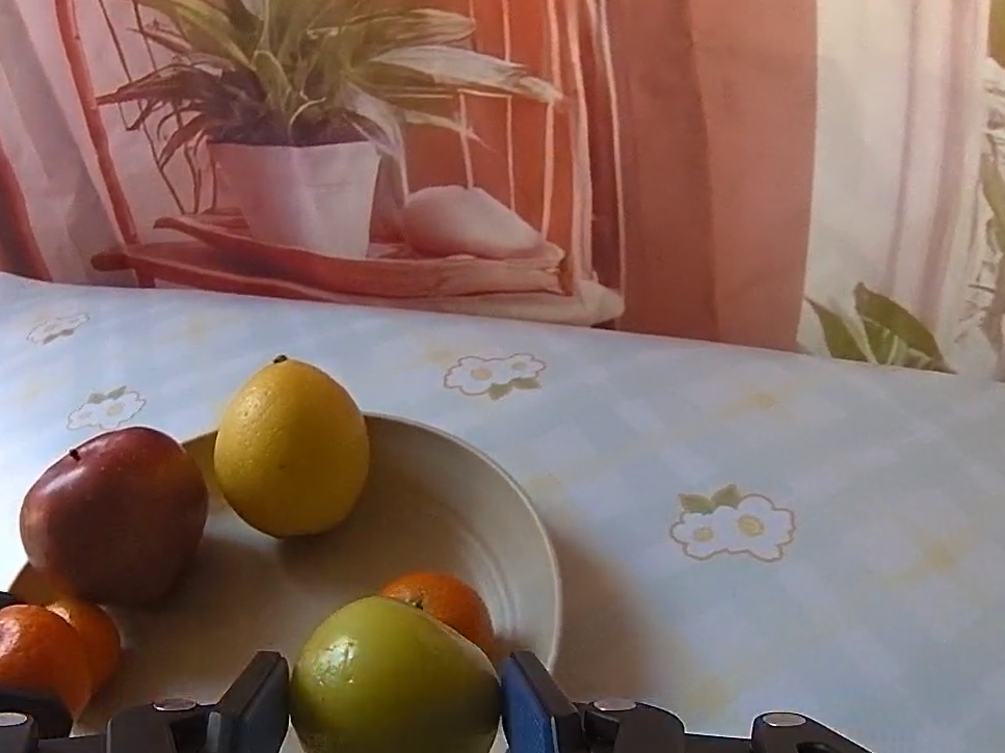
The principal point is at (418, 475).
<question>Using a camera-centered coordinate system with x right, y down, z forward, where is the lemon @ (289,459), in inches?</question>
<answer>(-1.4, -0.4, 9.9)</answer>
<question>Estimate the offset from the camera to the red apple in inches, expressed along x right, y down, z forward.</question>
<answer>(-3.5, 0.3, 9.5)</answer>
